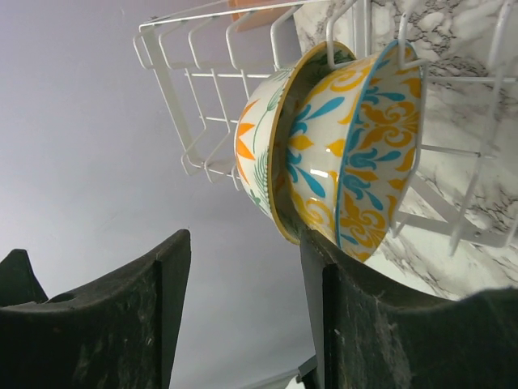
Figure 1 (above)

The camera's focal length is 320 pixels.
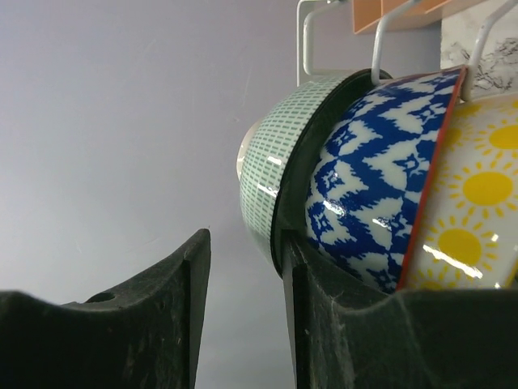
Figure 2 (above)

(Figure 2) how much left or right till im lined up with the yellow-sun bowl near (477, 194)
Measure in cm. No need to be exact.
right 6
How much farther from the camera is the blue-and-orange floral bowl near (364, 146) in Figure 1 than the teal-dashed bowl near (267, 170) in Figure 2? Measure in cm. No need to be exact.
9
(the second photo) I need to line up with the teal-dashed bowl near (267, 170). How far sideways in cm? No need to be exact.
right 1
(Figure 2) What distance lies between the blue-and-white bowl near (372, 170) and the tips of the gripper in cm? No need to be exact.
7
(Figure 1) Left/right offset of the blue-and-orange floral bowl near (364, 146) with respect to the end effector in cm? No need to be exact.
right 8
